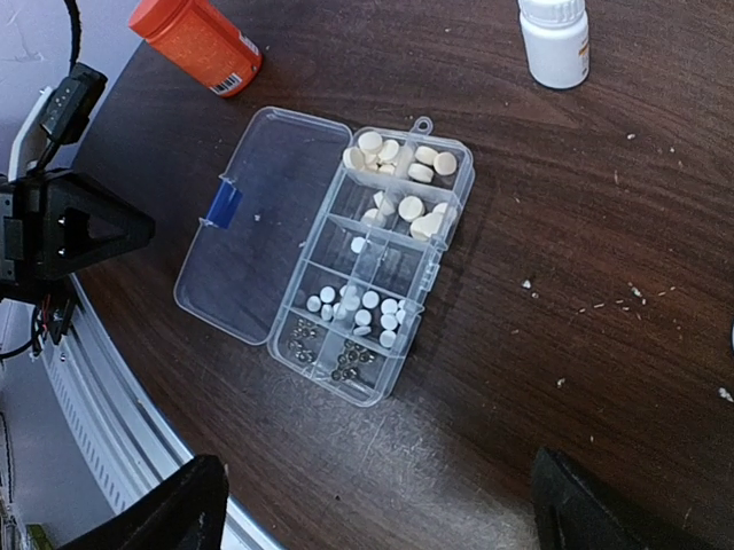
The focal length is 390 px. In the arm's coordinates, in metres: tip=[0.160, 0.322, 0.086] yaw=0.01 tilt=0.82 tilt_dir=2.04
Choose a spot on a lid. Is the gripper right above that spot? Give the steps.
Lid: pixel (246, 251)
Spot straight below the gripper: (453, 442)
Gap right in the image: about -0.122 m
Gap up in the image: about 0.108 m
Image right, in the arm's axes = (cos(yaw), sin(yaw)) = (cos(0.01), sin(0.01)) = (1.000, 0.010)
Image up, in the arm's axes = (-sin(yaw), cos(yaw)) = (-0.010, 1.000)
Move = gap right * image right + gap up * image up = -0.122 * (1.000, 0.010) + 0.108 * (-0.010, 1.000) = (-0.123, 0.107) m
Goal = tip + move = (0.160, 0.322) + (-0.123, 0.107) = (0.037, 0.429) m
Distance to move = sqrt((-0.123)^2 + 0.107^2) = 0.163 m
Lined up (within 0.02 m)? 0.163 >= 0.02, so no
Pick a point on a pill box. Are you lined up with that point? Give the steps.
Pill box: pixel (276, 234)
Spot straight below the gripper: (453, 442)
Gap right in the image: about -0.097 m
Gap up in the image: about 0.114 m
Image right, in the arm's axes = (cos(yaw), sin(yaw)) = (cos(0.01), sin(0.01)) = (1.000, 0.010)
Image up, in the arm's axes = (-sin(yaw), cos(yaw)) = (-0.010, 1.000)
Move = gap right * image right + gap up * image up = -0.097 * (1.000, 0.010) + 0.114 * (-0.010, 1.000) = (-0.098, 0.113) m
Goal = tip + move = (0.160, 0.322) + (-0.098, 0.113) = (0.062, 0.435) m
Distance to move = sqrt((-0.098)^2 + 0.113^2) = 0.150 m
Lined up (within 0.02 m)? 0.150 >= 0.02, so no
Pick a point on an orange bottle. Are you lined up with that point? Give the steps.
Orange bottle: pixel (187, 29)
Spot straight below the gripper: (453, 442)
Gap right in the image: about -0.134 m
Gap up in the image: about 0.252 m
Image right, in the arm's axes = (cos(yaw), sin(yaw)) = (cos(0.01), sin(0.01)) = (1.000, 0.010)
Image up, in the arm's axes = (-sin(yaw), cos(yaw)) = (-0.010, 1.000)
Move = gap right * image right + gap up * image up = -0.134 * (1.000, 0.010) + 0.252 * (-0.010, 1.000) = (-0.137, 0.251) m
Goal = tip + move = (0.160, 0.322) + (-0.137, 0.251) = (0.023, 0.573) m
Distance to move = sqrt((-0.137)^2 + 0.251^2) = 0.286 m
Lined up (within 0.02 m)? 0.286 >= 0.02, so no
